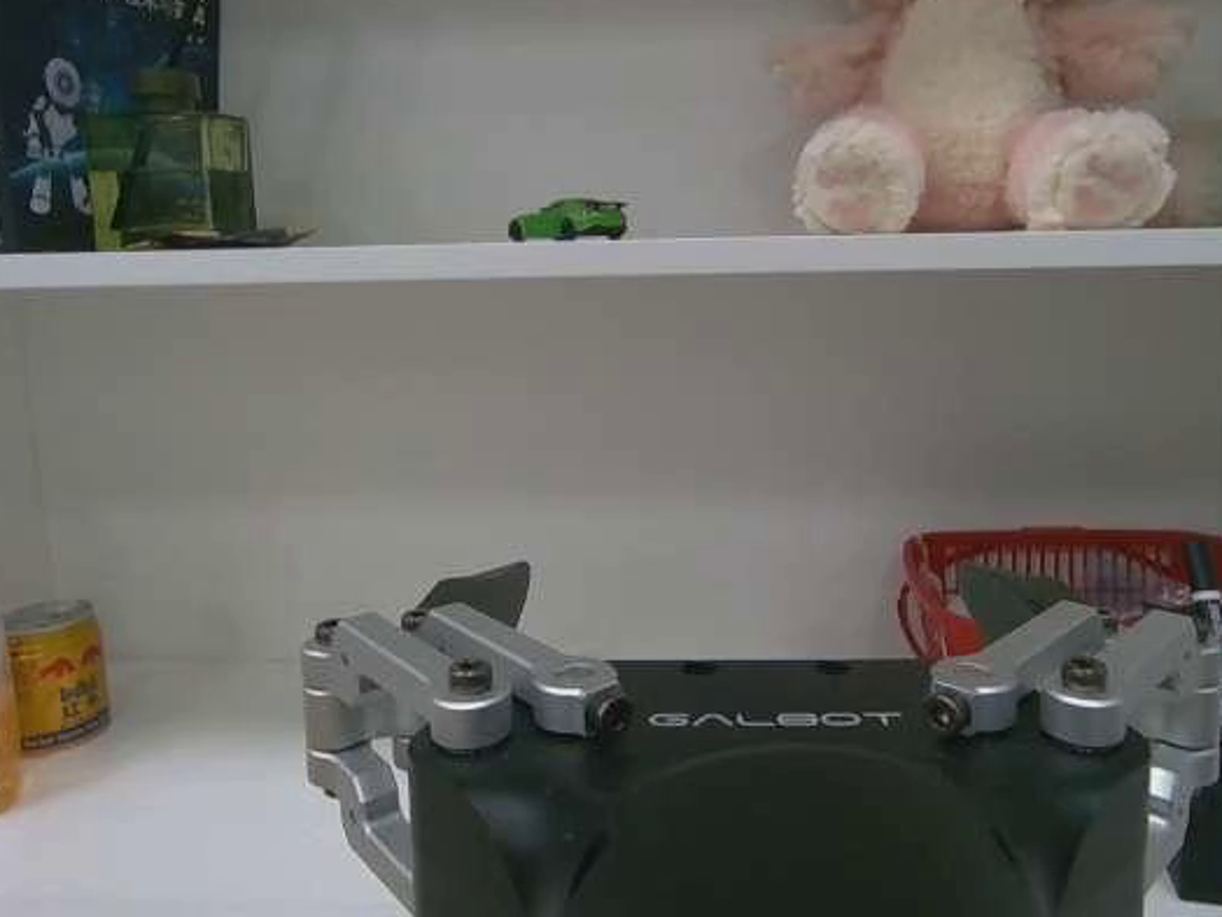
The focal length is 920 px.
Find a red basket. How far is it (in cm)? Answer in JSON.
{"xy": [1111, 568], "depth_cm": 70.2}
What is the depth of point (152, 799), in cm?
57.8
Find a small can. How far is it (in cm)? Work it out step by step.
Position in the image: (54, 638)
Edges: (50, 604), (69, 742)
Size in pixels = sqrt((69 - 50)**2 + (742 - 604)**2) = 139 px
True size ~ 9.7 cm
Depth = focal length * true size / size in pixels = 920 * 9.7 / 139 = 64.2 cm
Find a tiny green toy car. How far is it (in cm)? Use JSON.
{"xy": [567, 218], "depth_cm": 51.9}
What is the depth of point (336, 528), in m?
0.751
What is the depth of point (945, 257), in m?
0.456
